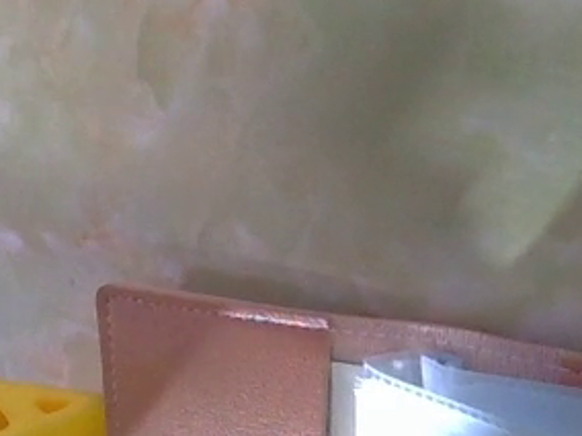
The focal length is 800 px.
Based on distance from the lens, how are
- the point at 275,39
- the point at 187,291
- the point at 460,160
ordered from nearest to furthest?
the point at 460,160 → the point at 275,39 → the point at 187,291

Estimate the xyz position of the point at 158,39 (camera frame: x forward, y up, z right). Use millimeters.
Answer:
(177, 38, -27)

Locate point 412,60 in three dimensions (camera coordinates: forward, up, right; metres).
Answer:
(0.138, 0.027, 0.021)

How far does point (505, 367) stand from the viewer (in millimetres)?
128

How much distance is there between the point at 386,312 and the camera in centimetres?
14.6

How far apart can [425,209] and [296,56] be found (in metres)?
0.04

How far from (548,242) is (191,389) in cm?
8.1

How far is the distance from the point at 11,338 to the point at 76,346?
27 millimetres

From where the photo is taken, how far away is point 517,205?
12.8 cm

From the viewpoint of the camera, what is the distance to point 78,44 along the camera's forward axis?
193 mm

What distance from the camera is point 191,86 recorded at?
172 millimetres

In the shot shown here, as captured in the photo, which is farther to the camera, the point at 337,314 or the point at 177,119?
the point at 177,119

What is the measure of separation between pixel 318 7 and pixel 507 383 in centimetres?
7.6

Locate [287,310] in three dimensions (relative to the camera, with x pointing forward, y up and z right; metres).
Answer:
(0.154, -0.018, 0.000)

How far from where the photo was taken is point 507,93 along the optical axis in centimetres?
12.7

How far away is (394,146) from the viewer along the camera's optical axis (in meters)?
0.14

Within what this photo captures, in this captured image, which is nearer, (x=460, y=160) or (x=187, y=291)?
(x=460, y=160)

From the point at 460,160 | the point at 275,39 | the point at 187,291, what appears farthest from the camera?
the point at 187,291

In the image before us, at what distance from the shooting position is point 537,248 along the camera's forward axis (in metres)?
0.13

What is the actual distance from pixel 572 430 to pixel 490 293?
0.03m

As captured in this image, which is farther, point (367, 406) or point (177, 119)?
point (177, 119)

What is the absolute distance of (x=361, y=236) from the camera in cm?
14.8

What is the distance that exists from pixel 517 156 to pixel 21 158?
0.438 feet
